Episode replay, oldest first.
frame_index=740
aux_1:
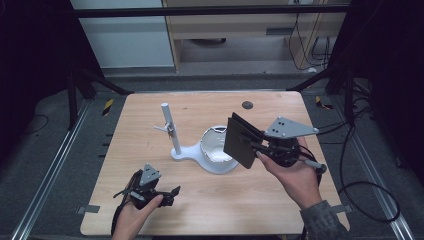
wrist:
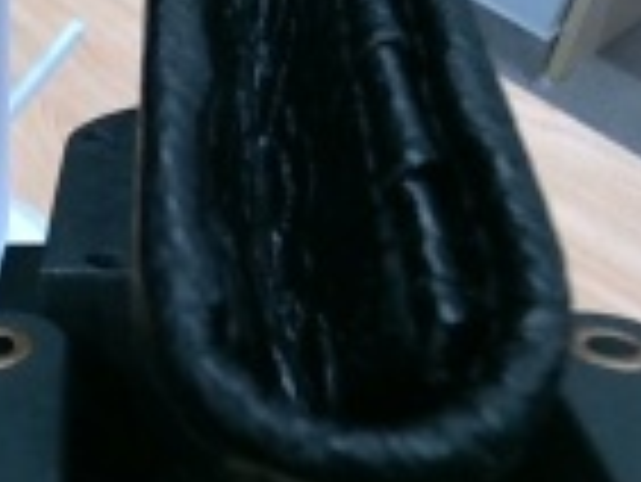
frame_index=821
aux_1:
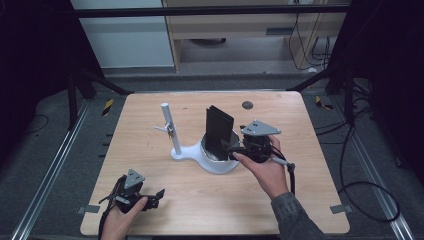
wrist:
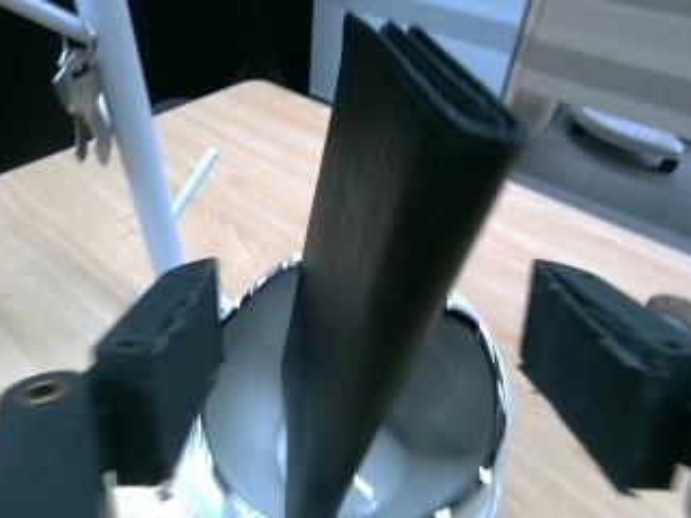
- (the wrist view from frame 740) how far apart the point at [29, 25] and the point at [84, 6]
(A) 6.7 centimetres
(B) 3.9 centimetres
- (B)
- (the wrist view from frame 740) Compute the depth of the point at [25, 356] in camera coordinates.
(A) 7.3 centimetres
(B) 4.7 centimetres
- (A)
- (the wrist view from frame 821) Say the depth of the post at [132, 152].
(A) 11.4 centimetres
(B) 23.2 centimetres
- (B)
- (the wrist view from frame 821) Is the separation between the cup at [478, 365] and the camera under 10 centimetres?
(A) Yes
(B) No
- (B)
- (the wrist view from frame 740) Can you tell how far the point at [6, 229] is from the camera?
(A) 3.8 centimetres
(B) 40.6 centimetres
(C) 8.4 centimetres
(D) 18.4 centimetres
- (B)
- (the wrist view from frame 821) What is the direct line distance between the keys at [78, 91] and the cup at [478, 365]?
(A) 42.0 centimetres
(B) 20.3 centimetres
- (B)
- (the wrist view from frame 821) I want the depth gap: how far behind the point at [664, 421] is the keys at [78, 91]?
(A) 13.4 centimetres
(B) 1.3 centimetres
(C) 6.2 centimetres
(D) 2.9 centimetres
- (A)
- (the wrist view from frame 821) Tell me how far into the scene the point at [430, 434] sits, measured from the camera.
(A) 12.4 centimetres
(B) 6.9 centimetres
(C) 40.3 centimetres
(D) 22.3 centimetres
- (D)
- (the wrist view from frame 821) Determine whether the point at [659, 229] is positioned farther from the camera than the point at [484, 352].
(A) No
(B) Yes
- (B)
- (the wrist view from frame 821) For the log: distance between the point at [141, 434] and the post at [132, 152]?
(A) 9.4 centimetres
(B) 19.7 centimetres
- (B)
